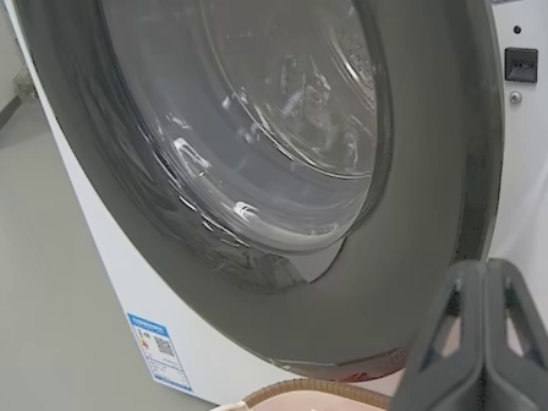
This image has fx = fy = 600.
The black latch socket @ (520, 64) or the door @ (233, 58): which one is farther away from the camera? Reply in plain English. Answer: I'd go with the door.
